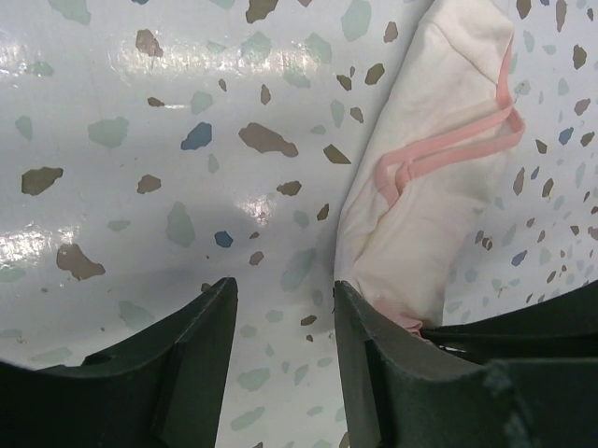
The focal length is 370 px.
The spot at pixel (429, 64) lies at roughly 19.4 cm from the camera.
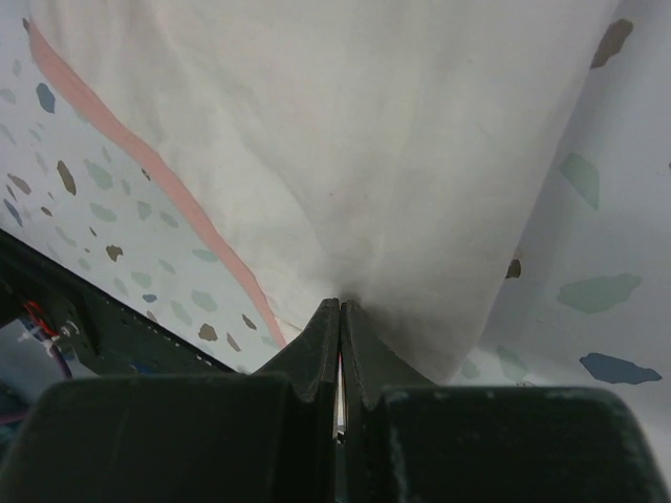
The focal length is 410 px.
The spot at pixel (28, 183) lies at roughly 24.9 cm from the camera.
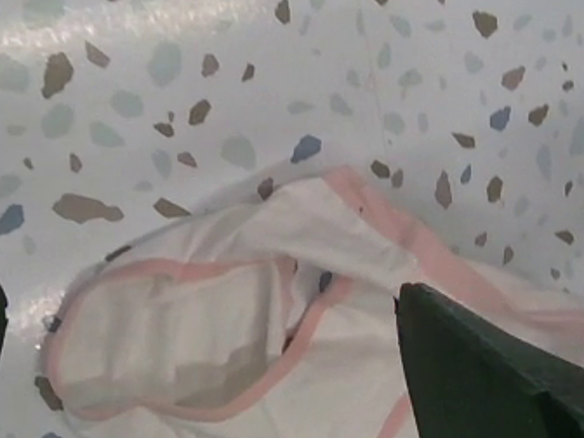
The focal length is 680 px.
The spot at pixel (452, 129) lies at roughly 39.3 cm from the camera.
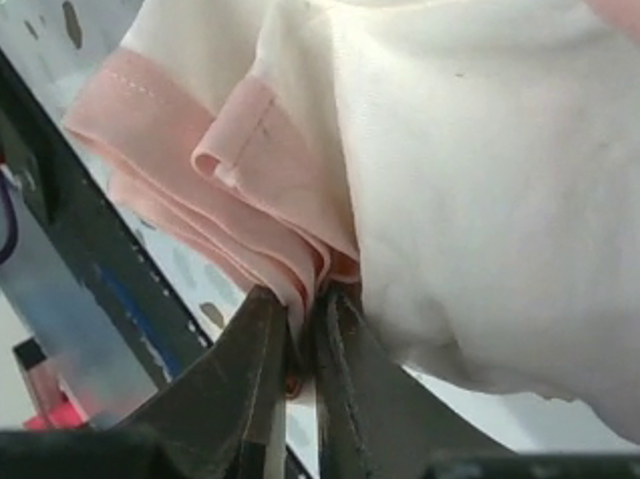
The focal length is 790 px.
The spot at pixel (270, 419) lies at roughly 8.8 cm from the camera.
